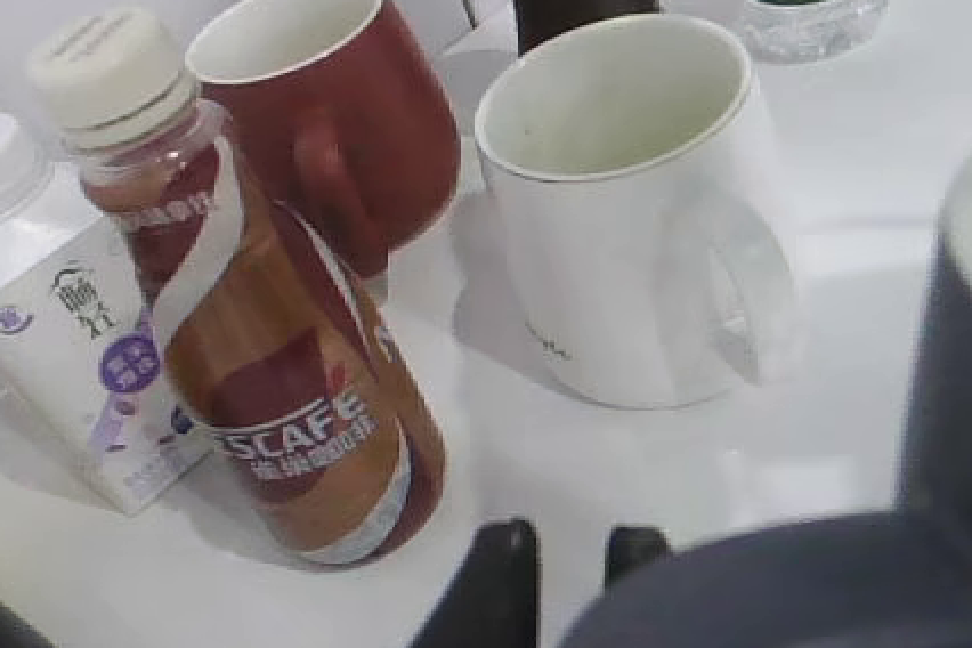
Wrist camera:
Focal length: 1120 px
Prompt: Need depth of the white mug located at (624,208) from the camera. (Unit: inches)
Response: ~11.4in

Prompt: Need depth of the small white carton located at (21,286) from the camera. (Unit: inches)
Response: ~12.5in

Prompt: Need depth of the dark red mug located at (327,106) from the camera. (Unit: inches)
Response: ~15.5in

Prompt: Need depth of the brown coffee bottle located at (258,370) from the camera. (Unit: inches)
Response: ~10.9in

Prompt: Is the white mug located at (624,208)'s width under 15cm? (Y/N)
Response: Y

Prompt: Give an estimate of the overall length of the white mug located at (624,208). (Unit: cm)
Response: ~12.0cm

